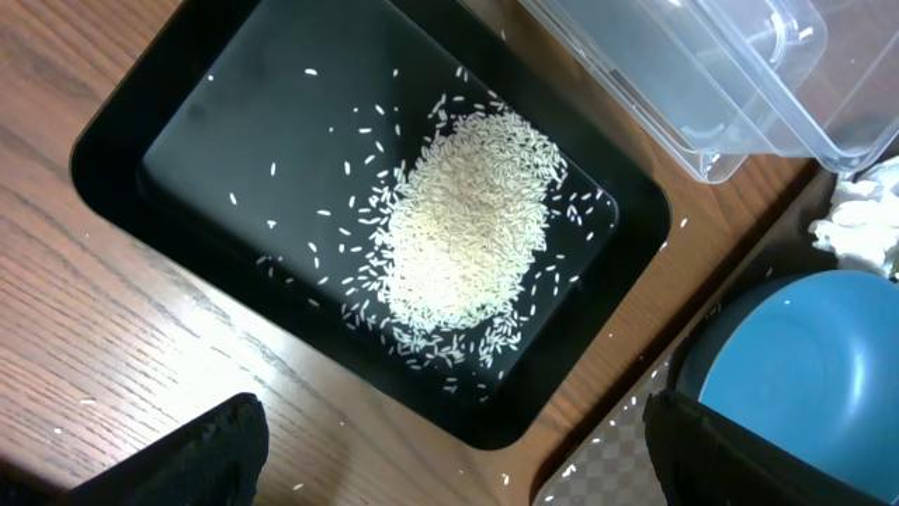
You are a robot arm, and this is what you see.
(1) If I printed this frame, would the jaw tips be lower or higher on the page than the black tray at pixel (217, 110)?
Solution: Lower
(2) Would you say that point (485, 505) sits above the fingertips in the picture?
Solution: No
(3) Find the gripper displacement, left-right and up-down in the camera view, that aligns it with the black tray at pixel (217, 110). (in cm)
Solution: 12.7 centimetres left, 3.4 centimetres up
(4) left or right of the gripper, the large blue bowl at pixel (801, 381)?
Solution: Right
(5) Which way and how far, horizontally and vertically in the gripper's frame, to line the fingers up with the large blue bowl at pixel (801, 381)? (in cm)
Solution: 27.0 centimetres right, 17.0 centimetres down
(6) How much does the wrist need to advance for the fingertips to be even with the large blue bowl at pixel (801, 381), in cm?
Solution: About 20.0 centimetres
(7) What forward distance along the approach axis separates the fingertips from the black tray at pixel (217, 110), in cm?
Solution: About 18.2 centimetres
